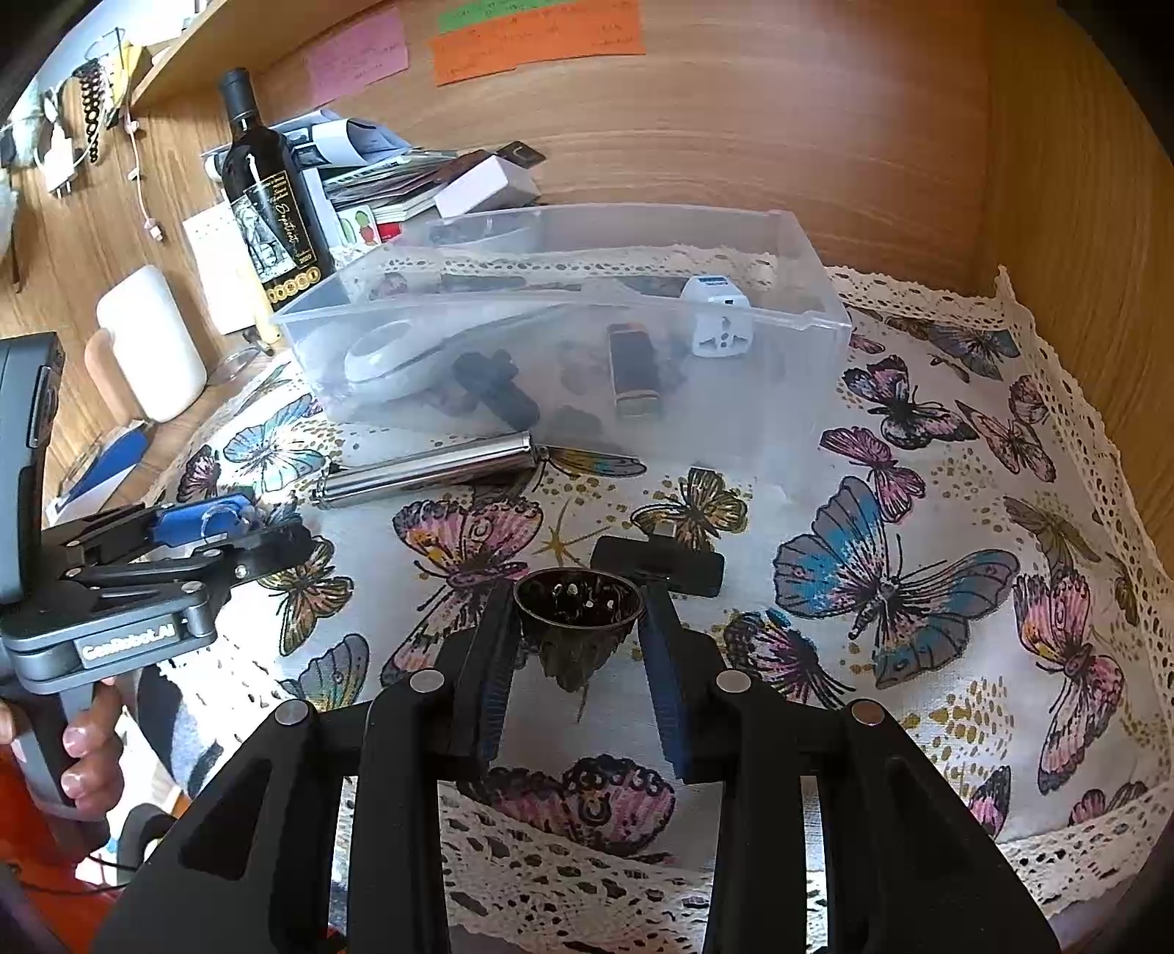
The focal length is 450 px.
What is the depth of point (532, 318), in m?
0.145
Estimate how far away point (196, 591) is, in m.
0.094
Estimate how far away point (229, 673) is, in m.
0.126
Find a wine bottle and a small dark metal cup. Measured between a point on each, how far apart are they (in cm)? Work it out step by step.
Wine bottle: at (275, 216), depth: about 26.3 cm
Small dark metal cup: at (577, 614), depth: about 11.1 cm
Gap across the image: about 35.6 cm
Depth gap = 26.3 - 11.1 = 15.2 cm
Straight-line distance = sqrt(gap across the image^2 + depth gap^2) = sqrt(35.6^2 + 15.2^2) = 38.7 cm
